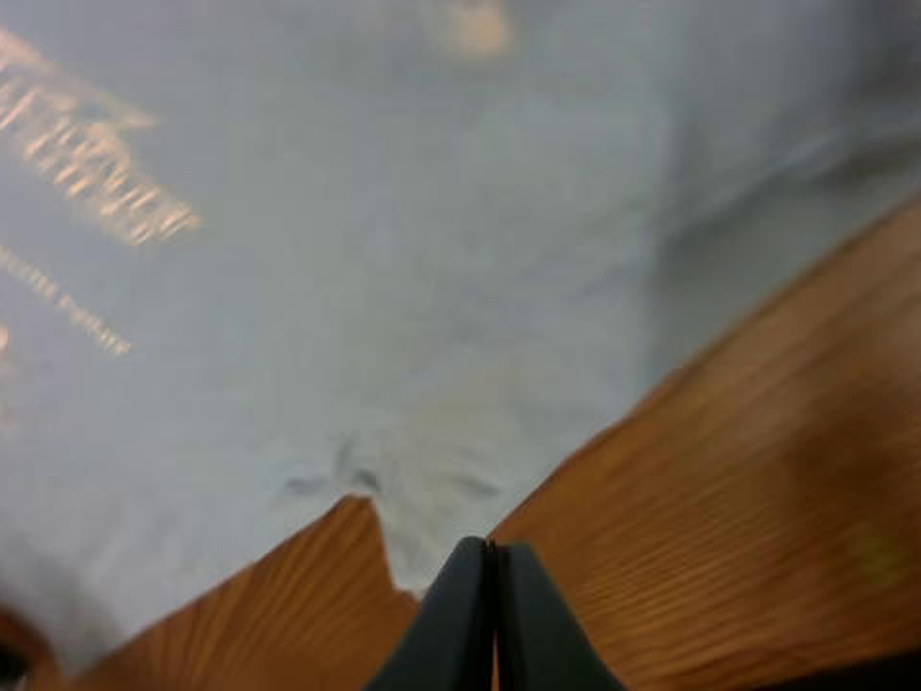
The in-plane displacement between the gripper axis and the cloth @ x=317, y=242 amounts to 55 mm to the left and 20 mm up.
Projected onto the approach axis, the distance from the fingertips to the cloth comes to 115 mm.
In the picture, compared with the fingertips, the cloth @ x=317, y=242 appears higher.
